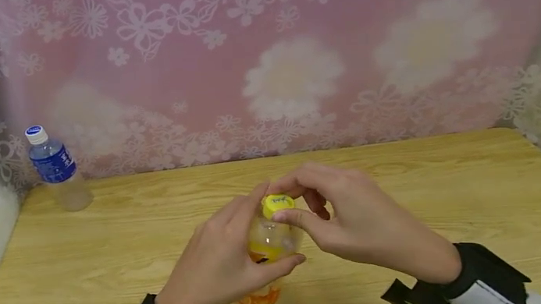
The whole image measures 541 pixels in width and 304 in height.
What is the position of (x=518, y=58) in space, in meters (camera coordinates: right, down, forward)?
(0.412, -0.177, 0.747)

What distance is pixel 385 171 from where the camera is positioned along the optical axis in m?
0.779

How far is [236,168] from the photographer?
767 mm

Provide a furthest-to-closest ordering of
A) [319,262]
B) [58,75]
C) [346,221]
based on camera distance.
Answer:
[319,262], [58,75], [346,221]

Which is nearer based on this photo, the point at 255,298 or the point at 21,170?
the point at 255,298

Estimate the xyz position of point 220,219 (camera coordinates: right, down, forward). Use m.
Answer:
(-0.051, 0.077, 0.389)

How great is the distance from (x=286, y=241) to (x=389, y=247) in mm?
110

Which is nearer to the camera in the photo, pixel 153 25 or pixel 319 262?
pixel 153 25

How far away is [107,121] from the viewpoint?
2.102 feet

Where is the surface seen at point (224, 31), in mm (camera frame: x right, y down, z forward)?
(-68, -201, 560)

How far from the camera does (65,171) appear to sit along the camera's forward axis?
2.015ft

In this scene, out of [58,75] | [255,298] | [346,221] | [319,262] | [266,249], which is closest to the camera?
[346,221]

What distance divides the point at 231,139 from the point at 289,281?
30.9 cm

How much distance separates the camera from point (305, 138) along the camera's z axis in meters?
0.789

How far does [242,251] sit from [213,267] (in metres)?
0.035

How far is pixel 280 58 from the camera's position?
0.645m

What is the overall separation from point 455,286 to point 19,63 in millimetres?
600

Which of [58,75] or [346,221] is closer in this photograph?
[346,221]

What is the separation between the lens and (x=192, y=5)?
51.4 centimetres

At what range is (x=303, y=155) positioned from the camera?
2.613 ft

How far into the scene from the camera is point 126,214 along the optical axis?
683 mm

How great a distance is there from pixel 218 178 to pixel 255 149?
0.105 meters

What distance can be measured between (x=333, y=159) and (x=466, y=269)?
0.483m
